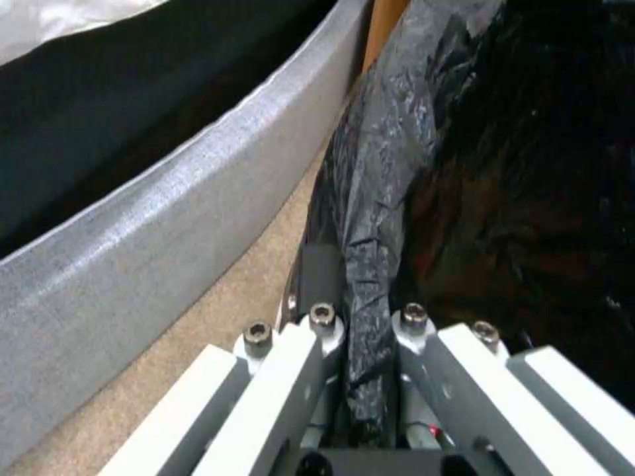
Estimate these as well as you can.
| camera range to point (49,96) (centimetres) | 25 |
| front-most of point (258,186), point (551,153) | point (551,153) |
| farthest of point (512,18) and point (169,352) | point (169,352) |
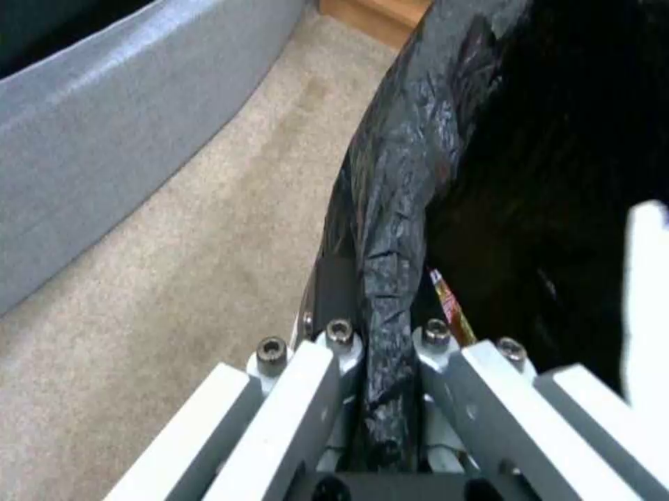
| camera range to point (119,423) (centimetres) | 39 |
| front-most of point (148,76), point (237,58) | point (148,76) |
| farthest of point (269,154) and point (155,151) | point (269,154) |
